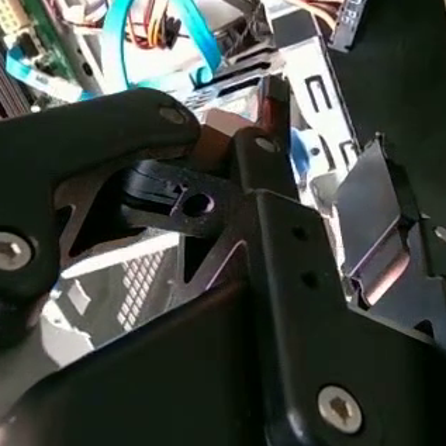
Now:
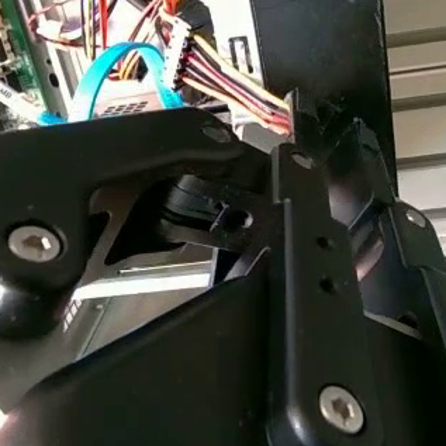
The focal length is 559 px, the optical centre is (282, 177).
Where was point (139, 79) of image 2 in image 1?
[170, 46]
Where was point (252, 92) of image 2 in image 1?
out of view
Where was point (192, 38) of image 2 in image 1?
out of view
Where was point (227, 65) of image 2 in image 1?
out of view
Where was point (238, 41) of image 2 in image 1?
out of view
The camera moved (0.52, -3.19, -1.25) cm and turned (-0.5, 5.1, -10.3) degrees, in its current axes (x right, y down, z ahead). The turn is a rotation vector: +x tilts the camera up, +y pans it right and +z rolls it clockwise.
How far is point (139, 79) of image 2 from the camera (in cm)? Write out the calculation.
Same point in image 1: (170, 46)
Lens distortion: small
With the camera's turn undone = (170, 46) rotated by (0.5, -5.1, 10.3) degrees = (144, 15)
Parallax in y = 15 - 79 = -64 px
Pixels from centre = 15 - 177 = -162 px
Depth = (focal length × move down - pixels from centre × move ahead) / parallax = (559 × (-3.19) - (-162) × (-1.25)) / (-64) = (-1783.21 - 202.5) / (-64) = -1985.71 / (-64) = 31.0 cm
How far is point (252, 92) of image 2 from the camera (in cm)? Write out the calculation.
Same point in image 1: out of view, so can't triangulate
Depth ≈ 16.0 cm
